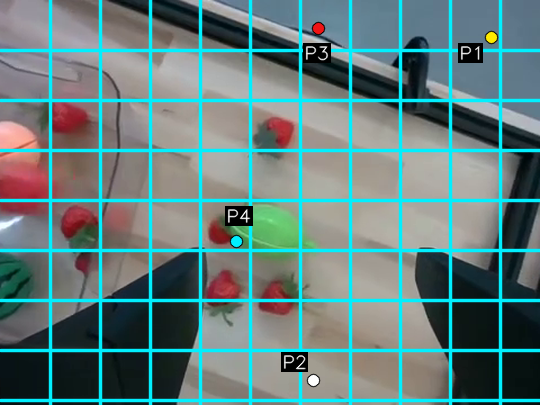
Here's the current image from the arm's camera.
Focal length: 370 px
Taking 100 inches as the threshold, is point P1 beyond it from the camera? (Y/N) N.
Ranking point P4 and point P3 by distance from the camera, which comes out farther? point P3
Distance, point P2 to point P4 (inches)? 6.2
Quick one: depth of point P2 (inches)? 14.0
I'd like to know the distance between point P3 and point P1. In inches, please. 24.6
